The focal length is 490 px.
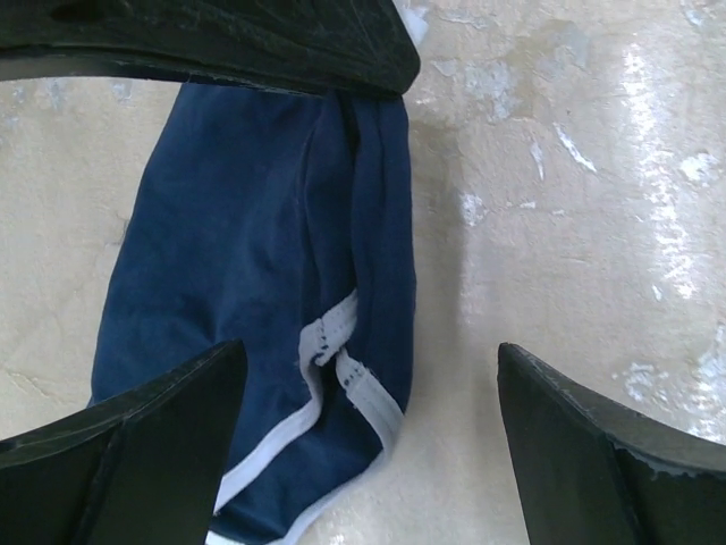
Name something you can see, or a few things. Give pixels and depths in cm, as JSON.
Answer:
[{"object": "navy-blue underwear", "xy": [260, 251], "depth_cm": 19.2}]

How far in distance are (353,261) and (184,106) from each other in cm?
12.4

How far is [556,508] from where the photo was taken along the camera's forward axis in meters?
0.097

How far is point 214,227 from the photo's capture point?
0.202m

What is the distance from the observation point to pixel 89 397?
0.229 meters

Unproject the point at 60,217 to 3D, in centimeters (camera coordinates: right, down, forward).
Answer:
(-14.1, -2.6, 23.8)

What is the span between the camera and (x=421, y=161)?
188 mm

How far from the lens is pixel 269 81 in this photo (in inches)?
4.04

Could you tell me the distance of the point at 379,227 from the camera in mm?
123

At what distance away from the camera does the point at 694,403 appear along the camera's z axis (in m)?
0.157

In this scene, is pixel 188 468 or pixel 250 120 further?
pixel 250 120

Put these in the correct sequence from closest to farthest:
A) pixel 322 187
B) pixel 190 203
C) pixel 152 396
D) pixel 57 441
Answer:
pixel 57 441
pixel 152 396
pixel 322 187
pixel 190 203

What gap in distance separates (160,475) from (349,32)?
4.02 inches

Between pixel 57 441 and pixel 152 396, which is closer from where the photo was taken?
pixel 57 441

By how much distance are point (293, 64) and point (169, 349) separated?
0.473 ft

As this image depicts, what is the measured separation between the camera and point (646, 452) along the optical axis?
0.069 metres

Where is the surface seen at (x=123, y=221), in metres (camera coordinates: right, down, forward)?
(-0.108, -0.023, 0.227)

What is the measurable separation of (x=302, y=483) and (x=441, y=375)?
0.211ft
